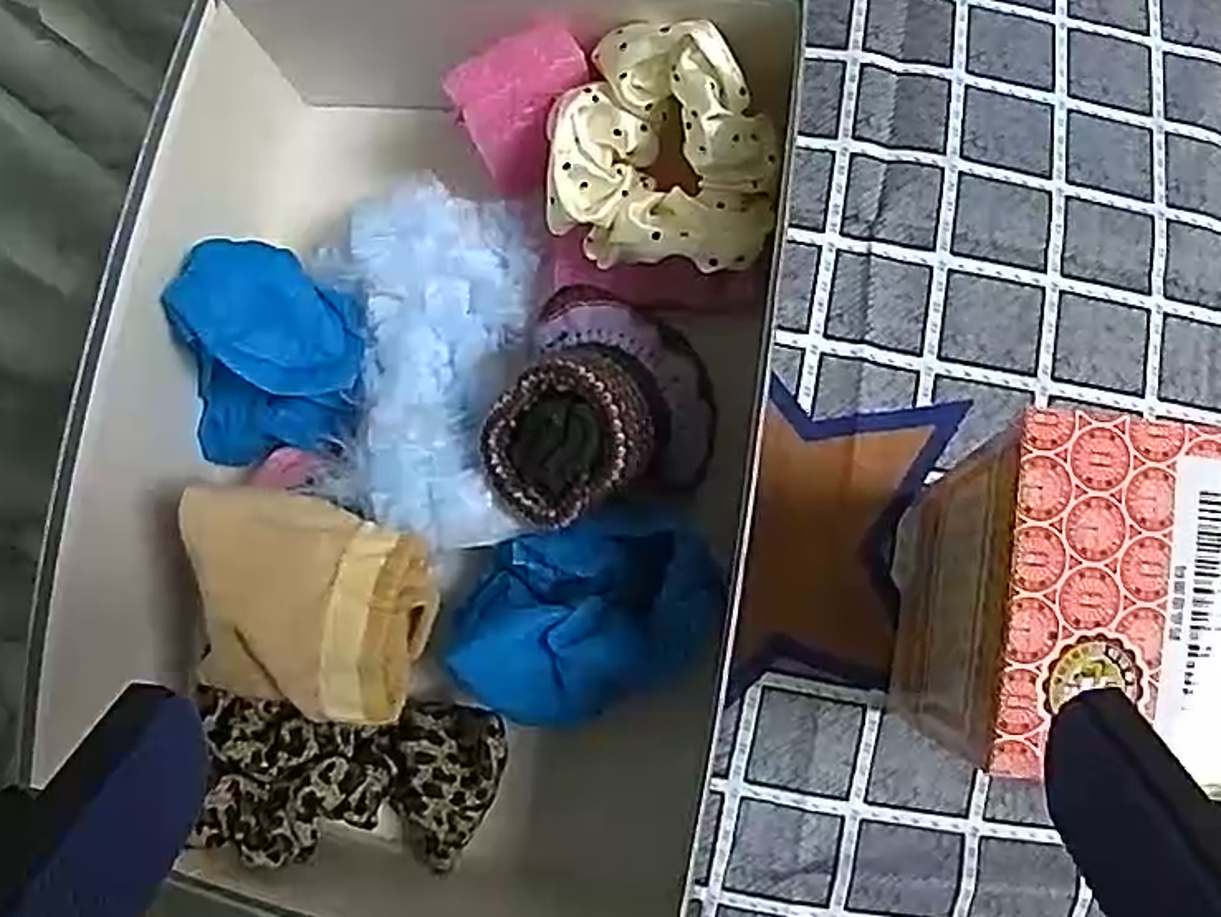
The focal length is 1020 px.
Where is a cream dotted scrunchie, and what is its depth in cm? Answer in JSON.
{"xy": [717, 220], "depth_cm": 31.7}
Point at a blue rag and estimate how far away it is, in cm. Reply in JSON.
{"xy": [277, 348], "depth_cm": 31.6}
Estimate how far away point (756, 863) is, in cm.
31.4
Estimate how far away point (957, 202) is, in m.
0.36
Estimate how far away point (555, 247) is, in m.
0.35
